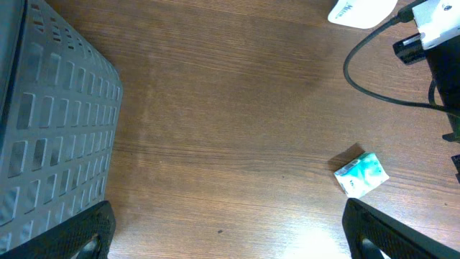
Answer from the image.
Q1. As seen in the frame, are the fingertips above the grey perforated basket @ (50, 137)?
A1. No.

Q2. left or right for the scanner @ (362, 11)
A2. Right.

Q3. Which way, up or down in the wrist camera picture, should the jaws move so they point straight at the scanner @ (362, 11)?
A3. Up.

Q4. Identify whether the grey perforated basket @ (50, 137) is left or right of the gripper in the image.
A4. Left.

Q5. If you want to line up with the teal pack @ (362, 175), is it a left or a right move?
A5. Right.

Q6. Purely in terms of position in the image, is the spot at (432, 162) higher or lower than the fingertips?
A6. Higher.

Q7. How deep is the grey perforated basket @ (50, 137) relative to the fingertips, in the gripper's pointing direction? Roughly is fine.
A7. 11 centimeters.

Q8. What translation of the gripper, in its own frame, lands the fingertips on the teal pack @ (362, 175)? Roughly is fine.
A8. 23 centimeters to the right / 17 centimeters down / 25 centimeters forward.

